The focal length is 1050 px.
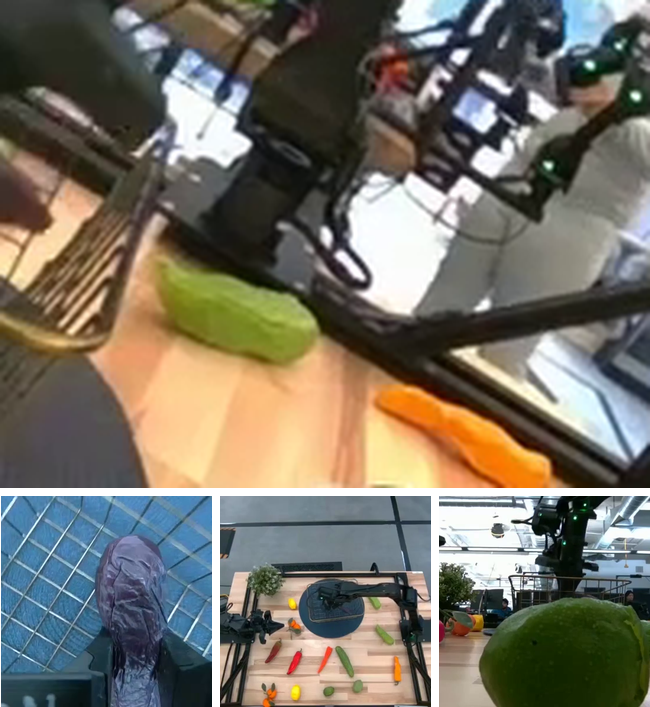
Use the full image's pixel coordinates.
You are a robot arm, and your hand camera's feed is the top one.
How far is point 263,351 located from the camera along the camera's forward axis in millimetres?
646

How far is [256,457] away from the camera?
1.736ft

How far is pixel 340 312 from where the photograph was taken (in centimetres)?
76.9

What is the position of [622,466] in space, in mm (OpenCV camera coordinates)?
(232, 176, 822)

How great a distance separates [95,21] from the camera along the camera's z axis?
28.4 centimetres

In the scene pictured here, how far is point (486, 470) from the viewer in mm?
692

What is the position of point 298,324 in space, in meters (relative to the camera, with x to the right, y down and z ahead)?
(-0.017, 0.052, 0.662)

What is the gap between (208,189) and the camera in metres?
0.791

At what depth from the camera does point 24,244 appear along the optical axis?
0.588 m

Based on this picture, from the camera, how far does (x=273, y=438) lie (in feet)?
1.835

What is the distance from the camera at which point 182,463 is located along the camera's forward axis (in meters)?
0.478
